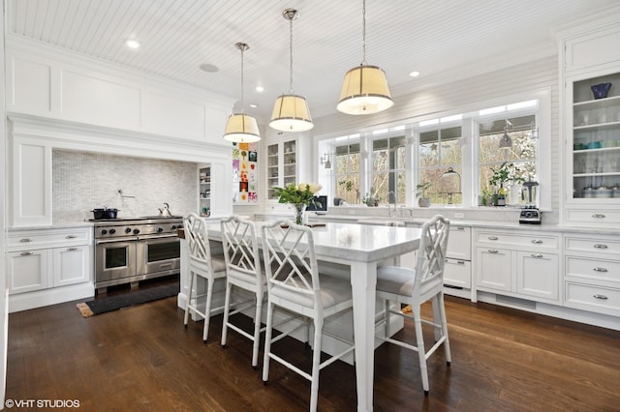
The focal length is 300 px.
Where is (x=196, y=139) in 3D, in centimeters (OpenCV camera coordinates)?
(-178, -104, 476)

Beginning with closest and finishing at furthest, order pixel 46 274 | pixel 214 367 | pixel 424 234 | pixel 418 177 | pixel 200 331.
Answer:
1. pixel 424 234
2. pixel 214 367
3. pixel 200 331
4. pixel 46 274
5. pixel 418 177

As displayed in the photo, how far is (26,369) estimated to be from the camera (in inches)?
83.6

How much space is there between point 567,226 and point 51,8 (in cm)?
535

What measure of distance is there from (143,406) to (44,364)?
1.06 metres

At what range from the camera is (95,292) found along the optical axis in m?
3.77

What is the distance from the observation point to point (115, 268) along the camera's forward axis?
3908 mm

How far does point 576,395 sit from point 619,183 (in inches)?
88.2

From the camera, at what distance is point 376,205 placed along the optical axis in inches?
205

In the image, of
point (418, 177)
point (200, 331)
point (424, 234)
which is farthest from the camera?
point (418, 177)

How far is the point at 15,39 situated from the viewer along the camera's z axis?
3209mm

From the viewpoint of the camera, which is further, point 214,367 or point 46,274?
point 46,274

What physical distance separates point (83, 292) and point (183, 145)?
7.74 ft

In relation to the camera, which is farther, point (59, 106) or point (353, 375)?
point (59, 106)

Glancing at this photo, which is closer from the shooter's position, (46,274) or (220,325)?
(220,325)

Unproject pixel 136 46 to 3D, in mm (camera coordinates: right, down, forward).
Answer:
(-2008, -1841, 3521)

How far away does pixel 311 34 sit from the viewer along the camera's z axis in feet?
10.7

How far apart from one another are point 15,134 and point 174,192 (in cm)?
216

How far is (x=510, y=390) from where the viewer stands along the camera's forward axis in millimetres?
1893

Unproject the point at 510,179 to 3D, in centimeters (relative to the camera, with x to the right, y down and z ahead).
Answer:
(255, -34, 389)

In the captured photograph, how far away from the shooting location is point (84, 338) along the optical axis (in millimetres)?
2594

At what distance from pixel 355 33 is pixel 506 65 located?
199 cm

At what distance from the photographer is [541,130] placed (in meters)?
3.57
